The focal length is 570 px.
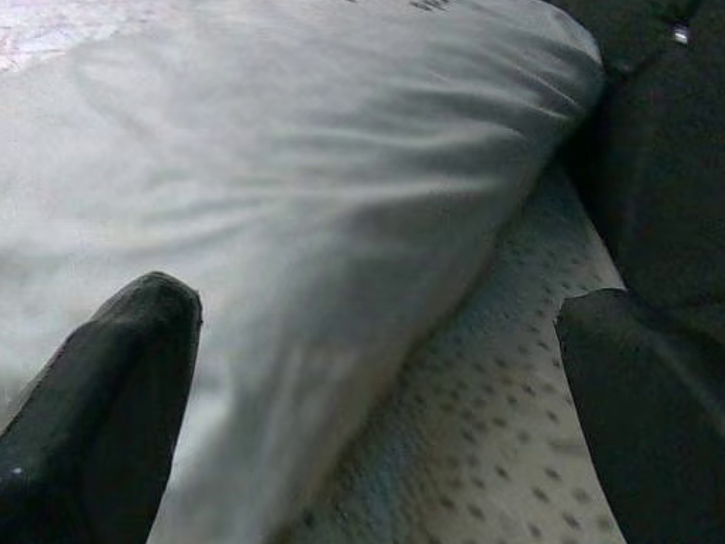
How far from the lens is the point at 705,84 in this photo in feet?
1.291

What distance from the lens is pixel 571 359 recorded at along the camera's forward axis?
0.100m

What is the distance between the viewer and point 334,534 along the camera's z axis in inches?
10.57

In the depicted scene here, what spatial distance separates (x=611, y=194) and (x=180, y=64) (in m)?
0.366

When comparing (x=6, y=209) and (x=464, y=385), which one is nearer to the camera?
(x=6, y=209)

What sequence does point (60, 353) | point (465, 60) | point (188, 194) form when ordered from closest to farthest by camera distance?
point (60, 353) → point (188, 194) → point (465, 60)

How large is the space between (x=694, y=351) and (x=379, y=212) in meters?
0.195

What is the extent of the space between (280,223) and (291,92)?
9.8cm

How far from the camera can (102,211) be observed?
0.230 meters

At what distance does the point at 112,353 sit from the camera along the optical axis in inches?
2.67

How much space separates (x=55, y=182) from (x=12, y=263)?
3.9cm

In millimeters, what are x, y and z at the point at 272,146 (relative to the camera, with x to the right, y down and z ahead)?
(-42, -58, 264)

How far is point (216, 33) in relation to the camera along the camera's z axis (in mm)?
333

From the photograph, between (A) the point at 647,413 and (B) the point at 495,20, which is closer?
(A) the point at 647,413

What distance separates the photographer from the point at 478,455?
0.317 m

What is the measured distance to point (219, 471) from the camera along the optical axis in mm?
189

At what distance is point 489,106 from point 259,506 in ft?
0.937

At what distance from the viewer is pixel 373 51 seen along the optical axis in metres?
0.350

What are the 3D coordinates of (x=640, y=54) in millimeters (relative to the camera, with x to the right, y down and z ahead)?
(227, -178, 483)

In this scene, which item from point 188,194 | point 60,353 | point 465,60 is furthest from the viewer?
point 465,60

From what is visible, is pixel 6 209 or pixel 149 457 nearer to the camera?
pixel 149 457

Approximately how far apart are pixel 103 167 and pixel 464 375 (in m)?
0.238

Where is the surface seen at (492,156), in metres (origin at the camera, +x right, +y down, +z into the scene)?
(0.080, -0.071, 0.361)
